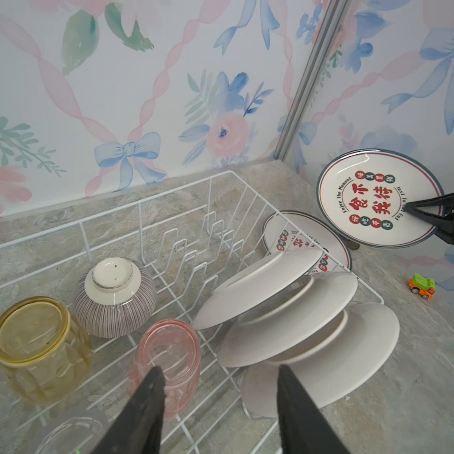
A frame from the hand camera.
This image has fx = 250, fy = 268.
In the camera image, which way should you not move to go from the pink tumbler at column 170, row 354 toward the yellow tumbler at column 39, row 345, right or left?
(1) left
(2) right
2

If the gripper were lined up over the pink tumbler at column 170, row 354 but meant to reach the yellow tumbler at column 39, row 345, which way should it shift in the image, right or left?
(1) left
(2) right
1

